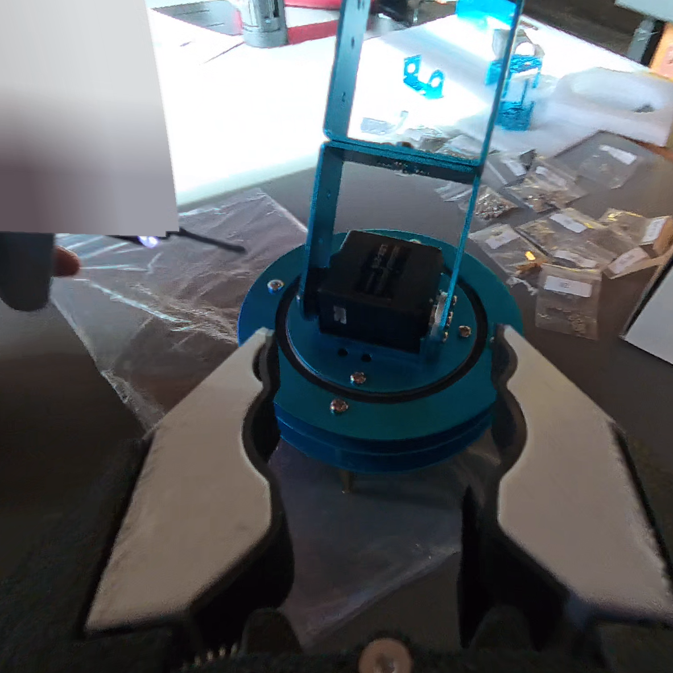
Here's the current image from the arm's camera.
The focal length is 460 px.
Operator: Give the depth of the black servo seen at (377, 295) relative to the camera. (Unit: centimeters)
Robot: Approximately 17.1 cm.
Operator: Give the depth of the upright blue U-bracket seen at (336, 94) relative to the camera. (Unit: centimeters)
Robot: Approximately 15.9 cm.
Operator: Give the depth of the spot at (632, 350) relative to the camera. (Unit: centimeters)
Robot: Approximately 26.9 cm.
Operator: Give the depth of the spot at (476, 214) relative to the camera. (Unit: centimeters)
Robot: Approximately 36.7 cm.
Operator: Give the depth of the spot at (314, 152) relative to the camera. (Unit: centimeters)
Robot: Approximately 43.7 cm.
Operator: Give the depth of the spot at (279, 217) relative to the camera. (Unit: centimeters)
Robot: Approximately 37.3 cm.
